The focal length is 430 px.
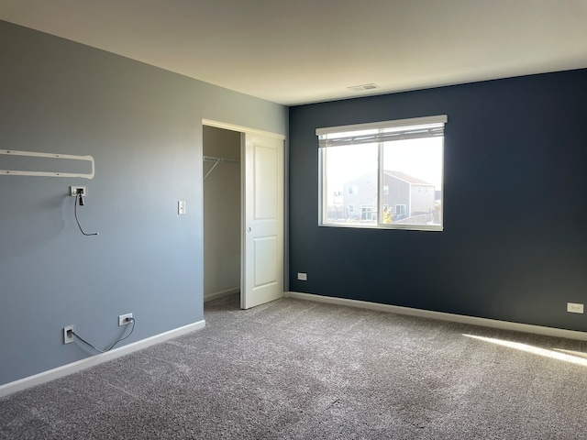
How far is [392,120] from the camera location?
4746mm

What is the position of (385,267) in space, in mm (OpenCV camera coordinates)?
(1045, 535, 4863)

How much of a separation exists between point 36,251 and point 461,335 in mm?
3612

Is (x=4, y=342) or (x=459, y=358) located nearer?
(x=4, y=342)

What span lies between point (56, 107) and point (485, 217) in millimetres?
3859

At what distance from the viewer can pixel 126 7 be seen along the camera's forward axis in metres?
2.53

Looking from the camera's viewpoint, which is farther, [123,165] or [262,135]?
[262,135]

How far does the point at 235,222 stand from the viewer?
19.2ft

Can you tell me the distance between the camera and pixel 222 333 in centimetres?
407

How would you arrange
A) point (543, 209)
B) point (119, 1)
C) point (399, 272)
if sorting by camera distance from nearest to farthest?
point (119, 1)
point (543, 209)
point (399, 272)

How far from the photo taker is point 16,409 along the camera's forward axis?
262 centimetres

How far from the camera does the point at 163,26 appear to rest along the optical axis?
281cm

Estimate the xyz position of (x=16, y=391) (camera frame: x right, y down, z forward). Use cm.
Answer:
(-183, 114, 284)

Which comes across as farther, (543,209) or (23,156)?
(543,209)

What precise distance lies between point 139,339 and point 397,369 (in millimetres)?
2145

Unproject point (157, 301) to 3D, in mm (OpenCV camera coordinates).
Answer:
(-1216, 724, 3830)

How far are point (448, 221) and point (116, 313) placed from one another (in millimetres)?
3277

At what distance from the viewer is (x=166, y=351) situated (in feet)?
11.8

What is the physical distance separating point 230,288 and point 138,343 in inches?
86.2

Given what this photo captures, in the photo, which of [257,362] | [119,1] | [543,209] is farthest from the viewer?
[543,209]

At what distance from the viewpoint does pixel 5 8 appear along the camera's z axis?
8.36 feet

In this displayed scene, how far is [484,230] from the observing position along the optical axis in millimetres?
4266

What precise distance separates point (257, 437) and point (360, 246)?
119 inches
